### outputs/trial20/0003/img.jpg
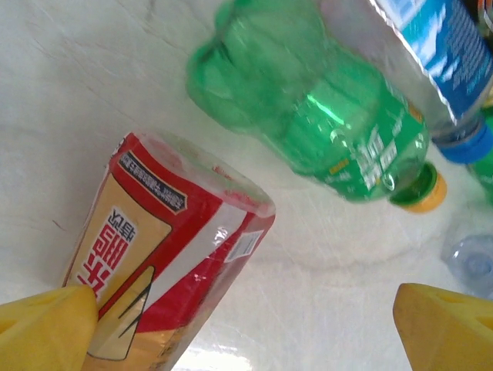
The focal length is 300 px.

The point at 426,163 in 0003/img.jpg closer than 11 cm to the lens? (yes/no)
No.

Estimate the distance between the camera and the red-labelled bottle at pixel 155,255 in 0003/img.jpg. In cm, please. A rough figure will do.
8 cm.

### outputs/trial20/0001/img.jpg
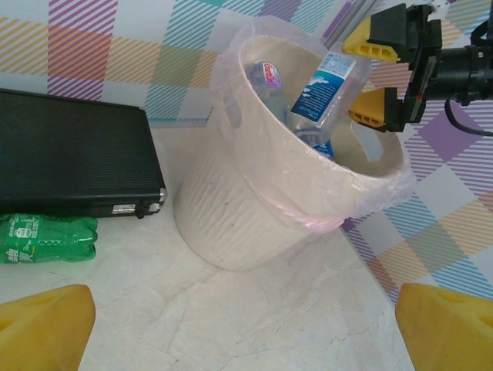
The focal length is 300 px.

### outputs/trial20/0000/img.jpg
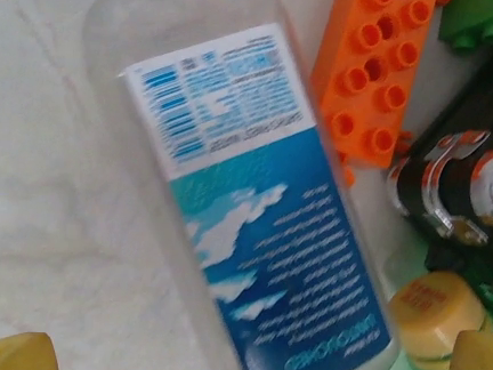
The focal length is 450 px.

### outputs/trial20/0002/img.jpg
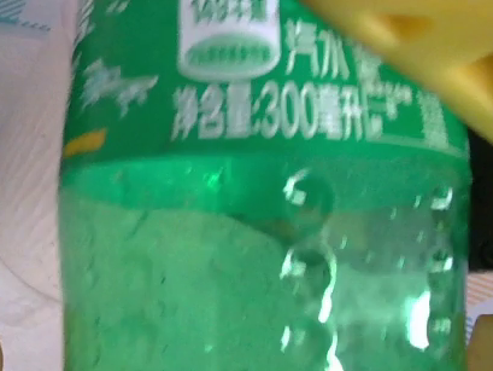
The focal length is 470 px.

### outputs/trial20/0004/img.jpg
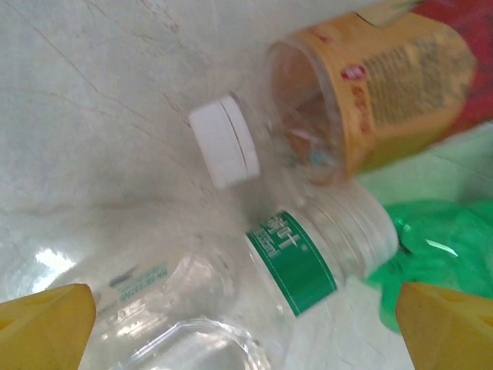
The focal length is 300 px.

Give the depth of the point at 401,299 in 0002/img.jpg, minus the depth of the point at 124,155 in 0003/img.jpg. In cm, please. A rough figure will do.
-3 cm.

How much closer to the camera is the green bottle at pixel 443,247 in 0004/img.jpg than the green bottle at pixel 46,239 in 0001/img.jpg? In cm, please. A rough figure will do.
24 cm.

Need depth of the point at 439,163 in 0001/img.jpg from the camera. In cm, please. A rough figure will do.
63 cm.

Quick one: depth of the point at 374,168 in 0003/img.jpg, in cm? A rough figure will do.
14 cm.

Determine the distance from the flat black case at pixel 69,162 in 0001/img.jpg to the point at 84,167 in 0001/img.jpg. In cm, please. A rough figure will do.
2 cm.

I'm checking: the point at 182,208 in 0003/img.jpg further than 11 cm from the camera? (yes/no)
No.

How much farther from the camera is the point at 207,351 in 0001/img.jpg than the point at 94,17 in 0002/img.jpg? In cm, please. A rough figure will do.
36 cm.

